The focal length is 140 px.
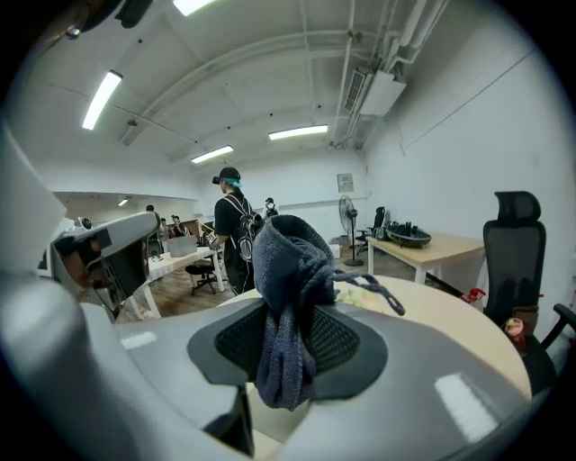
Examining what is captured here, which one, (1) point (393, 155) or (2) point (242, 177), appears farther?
(2) point (242, 177)

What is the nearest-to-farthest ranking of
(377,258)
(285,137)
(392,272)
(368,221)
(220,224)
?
(220,224) < (392,272) < (377,258) < (285,137) < (368,221)

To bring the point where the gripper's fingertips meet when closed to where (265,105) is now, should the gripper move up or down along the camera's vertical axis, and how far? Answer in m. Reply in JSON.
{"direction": "up", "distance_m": 2.670}

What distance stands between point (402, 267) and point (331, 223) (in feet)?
8.318

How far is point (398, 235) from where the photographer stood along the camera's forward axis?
0.980m

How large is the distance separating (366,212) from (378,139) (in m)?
2.252

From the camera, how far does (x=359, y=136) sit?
10.571 ft

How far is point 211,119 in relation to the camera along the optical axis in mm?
2336

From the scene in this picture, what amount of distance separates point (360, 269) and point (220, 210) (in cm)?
261.3

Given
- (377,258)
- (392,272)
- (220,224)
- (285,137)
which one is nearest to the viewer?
(220,224)

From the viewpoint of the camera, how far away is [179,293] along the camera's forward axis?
1.851m

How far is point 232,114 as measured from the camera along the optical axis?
2.366m

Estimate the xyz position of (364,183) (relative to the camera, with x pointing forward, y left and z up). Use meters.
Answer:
(3.920, -2.526, 1.493)

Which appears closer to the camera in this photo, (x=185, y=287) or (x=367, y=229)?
(x=185, y=287)

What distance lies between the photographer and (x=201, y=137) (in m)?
2.816

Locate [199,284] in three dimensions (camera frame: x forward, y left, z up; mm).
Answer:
(2112, 1585, -993)

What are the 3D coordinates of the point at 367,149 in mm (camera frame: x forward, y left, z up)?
(3335, -2394, 2384)

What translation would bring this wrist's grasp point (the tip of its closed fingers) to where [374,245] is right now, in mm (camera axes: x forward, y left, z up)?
(1295, -1021, -133)

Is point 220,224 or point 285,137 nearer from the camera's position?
point 220,224

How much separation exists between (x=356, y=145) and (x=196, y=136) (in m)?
4.717

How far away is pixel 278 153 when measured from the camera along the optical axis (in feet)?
13.967

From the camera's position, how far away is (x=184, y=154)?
330.6cm

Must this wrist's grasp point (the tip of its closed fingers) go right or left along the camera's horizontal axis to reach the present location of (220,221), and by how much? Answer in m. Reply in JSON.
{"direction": "left", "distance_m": 0.512}

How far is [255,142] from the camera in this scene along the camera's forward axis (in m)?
3.552

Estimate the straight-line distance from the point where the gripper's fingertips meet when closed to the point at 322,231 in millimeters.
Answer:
4487

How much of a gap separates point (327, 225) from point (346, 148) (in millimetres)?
2662

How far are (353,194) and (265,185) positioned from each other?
9.534 ft
